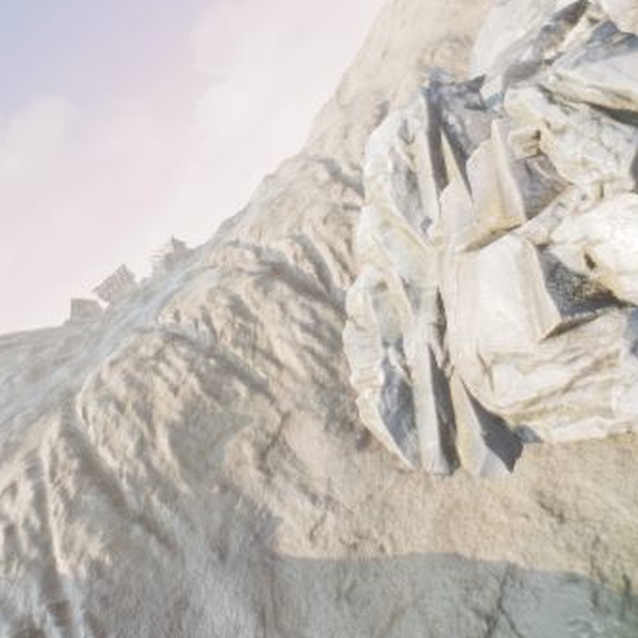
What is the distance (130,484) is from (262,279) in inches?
584

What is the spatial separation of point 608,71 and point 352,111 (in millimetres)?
39593

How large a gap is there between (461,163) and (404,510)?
13.8 meters

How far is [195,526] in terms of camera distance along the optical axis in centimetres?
2843

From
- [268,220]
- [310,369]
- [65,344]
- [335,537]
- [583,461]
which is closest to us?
[583,461]

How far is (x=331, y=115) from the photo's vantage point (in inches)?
2908

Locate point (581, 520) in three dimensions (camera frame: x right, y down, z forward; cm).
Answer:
(696, 522, 1910)

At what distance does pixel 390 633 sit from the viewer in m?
20.4

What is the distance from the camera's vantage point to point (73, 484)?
3412 cm

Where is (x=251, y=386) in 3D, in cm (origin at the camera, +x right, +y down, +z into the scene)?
(-386, 338, 3379)

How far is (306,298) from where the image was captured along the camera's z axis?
35.7 metres

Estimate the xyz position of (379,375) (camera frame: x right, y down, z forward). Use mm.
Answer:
(2407, 2179, 28054)

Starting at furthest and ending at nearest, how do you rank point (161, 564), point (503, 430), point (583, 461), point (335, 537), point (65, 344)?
1. point (65, 344)
2. point (161, 564)
3. point (335, 537)
4. point (503, 430)
5. point (583, 461)

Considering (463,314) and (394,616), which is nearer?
(394,616)

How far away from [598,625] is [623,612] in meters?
0.65

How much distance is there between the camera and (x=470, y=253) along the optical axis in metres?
24.8

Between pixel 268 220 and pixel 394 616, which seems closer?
pixel 394 616

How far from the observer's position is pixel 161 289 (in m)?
65.2

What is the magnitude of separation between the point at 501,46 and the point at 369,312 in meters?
15.1

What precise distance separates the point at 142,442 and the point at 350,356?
12.8 m

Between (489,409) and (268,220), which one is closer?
(489,409)

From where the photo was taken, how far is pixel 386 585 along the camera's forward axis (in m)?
21.8

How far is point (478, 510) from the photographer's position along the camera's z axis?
21619mm
